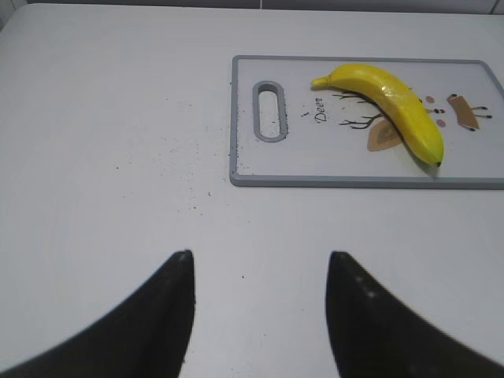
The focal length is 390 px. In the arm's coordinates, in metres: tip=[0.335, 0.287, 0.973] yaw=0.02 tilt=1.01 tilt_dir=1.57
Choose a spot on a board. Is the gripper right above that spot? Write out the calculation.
Board: pixel (243, 158)
Spot straight below the gripper: below the picture
Gap right in the picture ≈ -0.009 m
Gap up in the picture ≈ 0.230 m
Picture right, in the arm's axes = (cos(yaw), sin(yaw)) = (cos(0.02), sin(0.02)) = (1.000, 0.020)
Picture up, in the arm's axes = (-sin(yaw), cos(yaw)) = (-0.020, 1.000)
Move = gap right × picture right + gap up × picture up = -0.009 × (1.000, 0.020) + 0.230 × (-0.020, 1.000) = (-0.014, 0.230) m
Target = tip + move = (0.335, 0.287) + (-0.014, 0.230) = (0.321, 0.517) m
Distance to move = √((-0.014)² + 0.230²) = 0.230 m
Lined up (within 0.02 m)? 0.230 ≥ 0.02, so no
